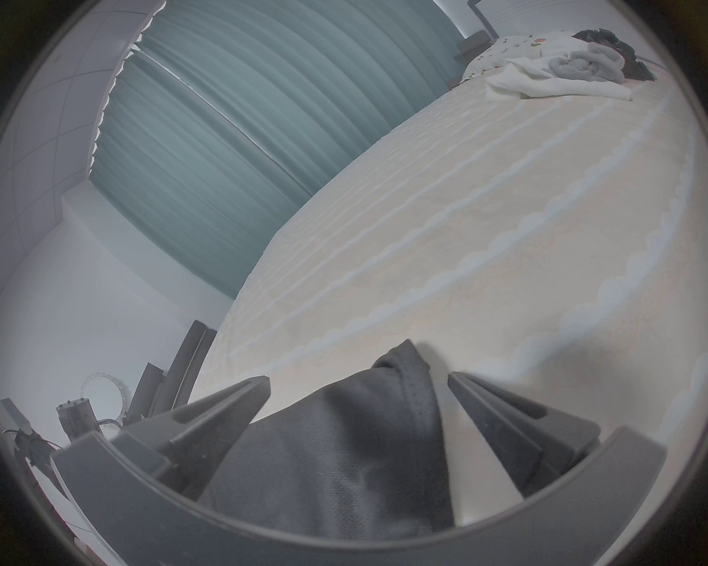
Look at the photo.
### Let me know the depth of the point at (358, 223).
31.9 centimetres.

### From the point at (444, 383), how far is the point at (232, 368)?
40.6 centimetres.

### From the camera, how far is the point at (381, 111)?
103.0 centimetres.

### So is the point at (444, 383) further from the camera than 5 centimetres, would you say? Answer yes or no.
Yes.

